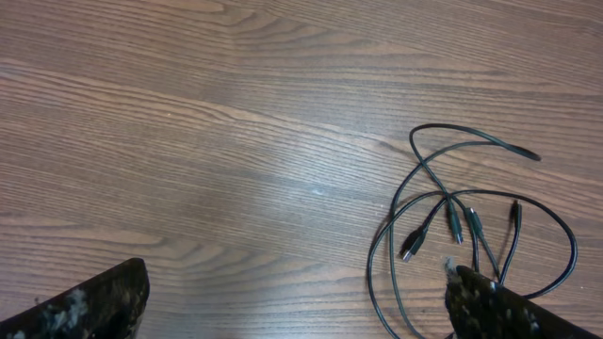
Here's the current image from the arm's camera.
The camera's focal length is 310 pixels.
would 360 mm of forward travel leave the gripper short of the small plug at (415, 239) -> No.
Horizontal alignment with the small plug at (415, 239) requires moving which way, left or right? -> right
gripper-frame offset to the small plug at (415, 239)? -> Right by 137 mm, down by 165 mm, forward by 223 mm.
